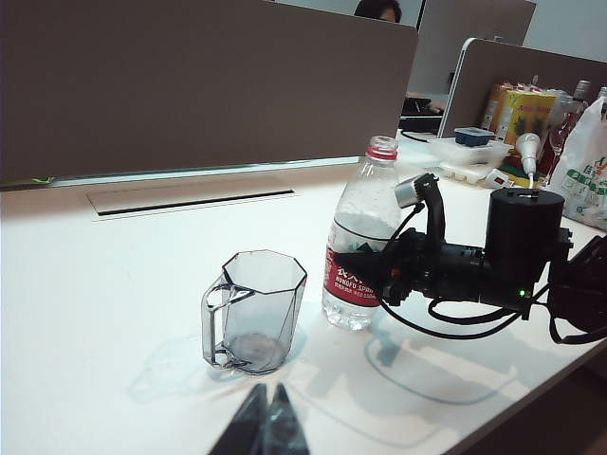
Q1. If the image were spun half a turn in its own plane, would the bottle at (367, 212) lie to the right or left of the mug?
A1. left

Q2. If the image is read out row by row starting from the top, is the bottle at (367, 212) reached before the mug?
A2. yes

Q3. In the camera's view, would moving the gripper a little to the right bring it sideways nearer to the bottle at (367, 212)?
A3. yes

